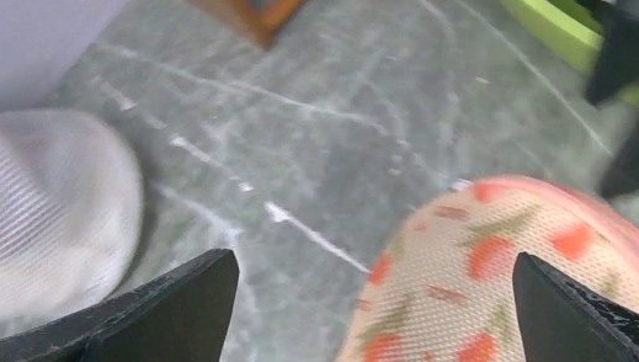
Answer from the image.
How far off is the printed fabric at pixel (453, 358) from whoever took this picture (cm)?
It's 26.9 cm away.
What's the depth to the surface at (12, 15) (cm)?
Roughly 50.1 cm.
Tell me the distance from the camera to the surface at (108, 261). Report lengths in cm.
Estimated at 38.9 cm.
Report the depth value at the surface at (225, 292). Report lengths in cm.
It's roughly 14.8 cm from the lens.
Tell me the distance from the viewpoint to the surface at (106, 198). Report lengths in cm.
Around 38.5 cm.
Find the distance between the surface at (411, 191) and the camera. Report lengths in cm.
The surface at (411, 191) sits about 36.7 cm away.
What is the distance between the surface at (411, 191) and the printed fabric at pixel (453, 358), measured point to point (cm)?
Around 13.1 cm.
